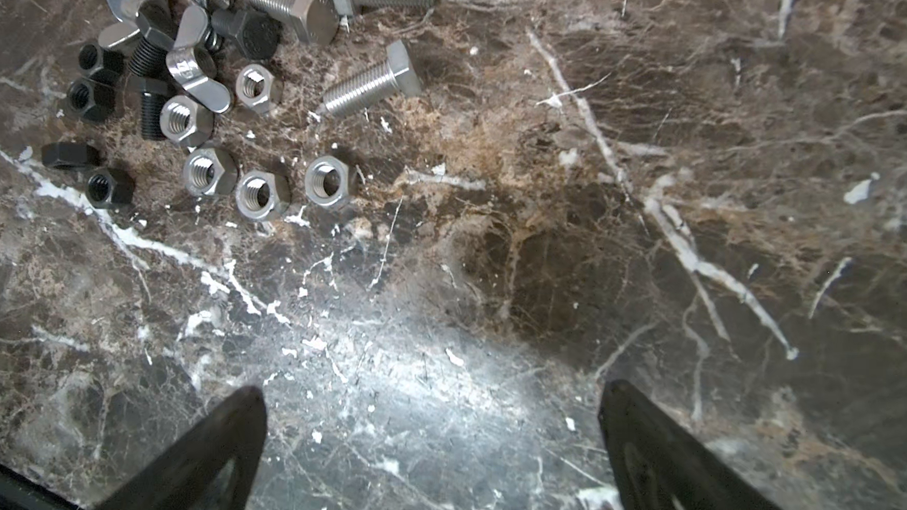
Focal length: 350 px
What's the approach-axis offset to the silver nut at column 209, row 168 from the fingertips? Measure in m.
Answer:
Roughly 0.124 m.
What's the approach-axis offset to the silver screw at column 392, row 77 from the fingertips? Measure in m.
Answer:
Roughly 0.110 m.
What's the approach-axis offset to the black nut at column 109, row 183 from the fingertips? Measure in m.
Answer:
Roughly 0.121 m.
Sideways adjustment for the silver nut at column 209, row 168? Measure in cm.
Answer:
Something like 13.0 cm to the left.
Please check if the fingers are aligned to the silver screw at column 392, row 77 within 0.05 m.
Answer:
no
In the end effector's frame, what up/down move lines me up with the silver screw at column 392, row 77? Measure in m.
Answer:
The gripper should go 0.064 m up.
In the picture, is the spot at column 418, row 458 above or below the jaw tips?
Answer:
The spot at column 418, row 458 appears below the jaw tips in the picture.
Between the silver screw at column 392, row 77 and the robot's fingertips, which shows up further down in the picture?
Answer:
In the picture, the robot's fingertips appear further down.
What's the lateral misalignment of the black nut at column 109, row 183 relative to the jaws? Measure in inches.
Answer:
Close to 7.4 in to the left.
